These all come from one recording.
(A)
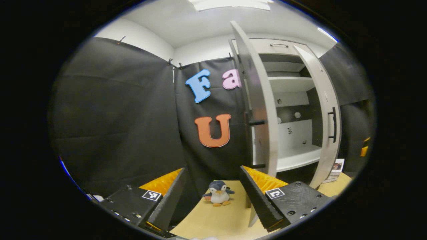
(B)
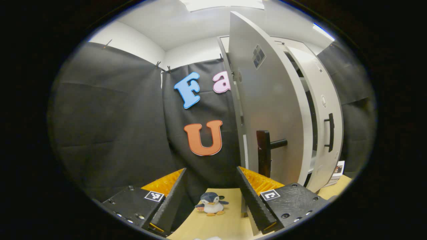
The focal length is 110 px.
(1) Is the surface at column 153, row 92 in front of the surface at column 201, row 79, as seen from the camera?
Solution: Yes
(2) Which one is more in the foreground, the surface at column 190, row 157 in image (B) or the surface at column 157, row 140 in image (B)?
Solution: The surface at column 157, row 140 in image (B)
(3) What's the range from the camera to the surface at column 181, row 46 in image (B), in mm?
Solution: 1249 mm
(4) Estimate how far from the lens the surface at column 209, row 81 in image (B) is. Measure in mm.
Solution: 855 mm
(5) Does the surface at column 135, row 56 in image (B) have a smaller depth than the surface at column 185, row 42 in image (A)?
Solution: Yes
